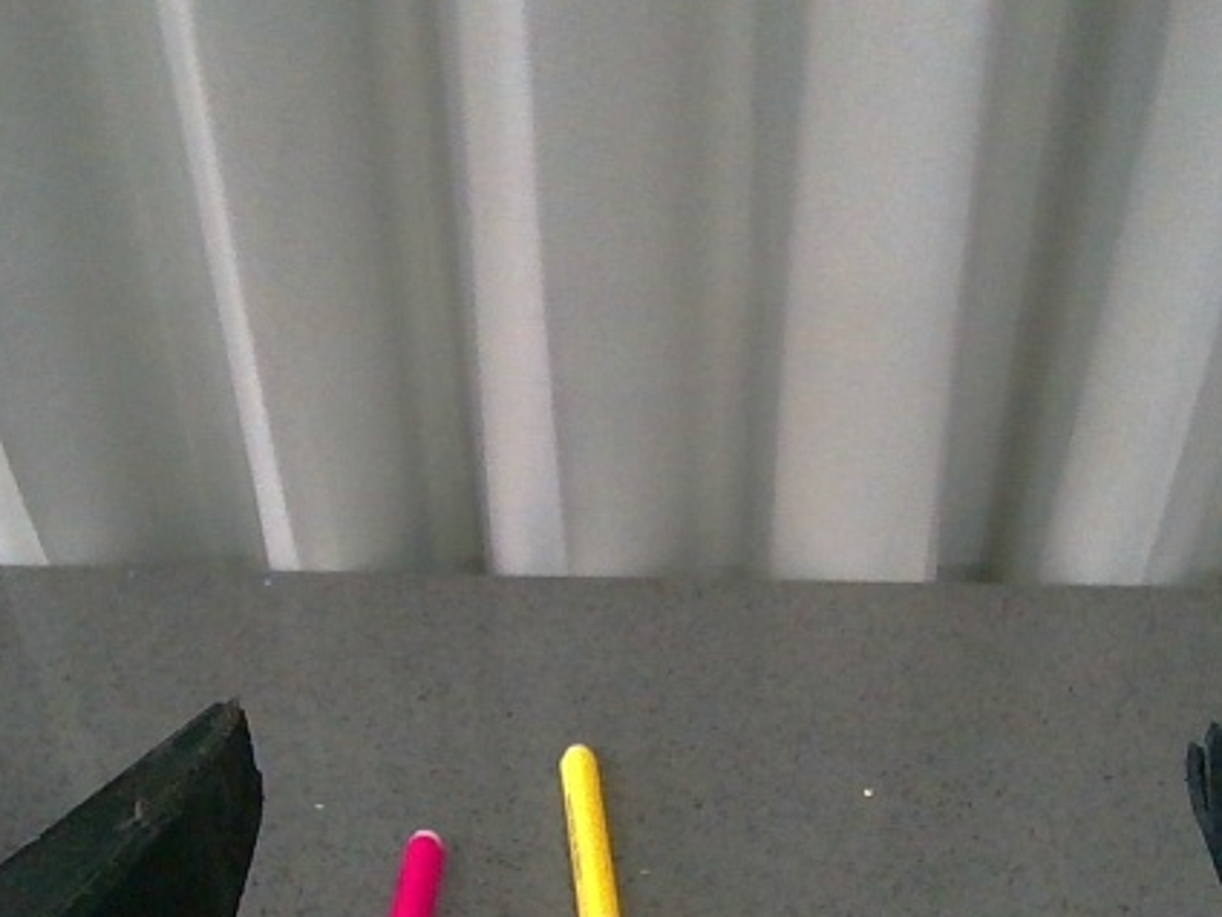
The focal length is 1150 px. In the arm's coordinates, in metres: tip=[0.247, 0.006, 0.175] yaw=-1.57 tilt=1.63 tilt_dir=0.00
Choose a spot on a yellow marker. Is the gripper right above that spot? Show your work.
Yellow marker: at (592, 875)
Spot straight below the gripper: below the picture
Gap right in the picture ≈ -0.024 m
Gap up in the picture ≈ 0.249 m
Picture right, in the arm's axes = (cos(yaw), sin(yaw)) = (cos(-1.57), sin(-1.57)) = (0.001, -1.000)
Picture up, in the arm's axes = (-sin(yaw), cos(yaw)) = (1.000, 0.001)
Move = gap right * picture right + gap up * picture up = -0.024 * (0.001, -1.000) + 0.249 * (1.000, 0.001) = (0.249, 0.024) m
New position = tip + move = (0.247, 0.006) + (0.249, 0.024) = (0.496, 0.030) m
Length of the move = sqrt(0.249^2 + 0.024^2) = 0.250 m
Lined up (within 0.02 m)? 0.250 >= 0.02, so no
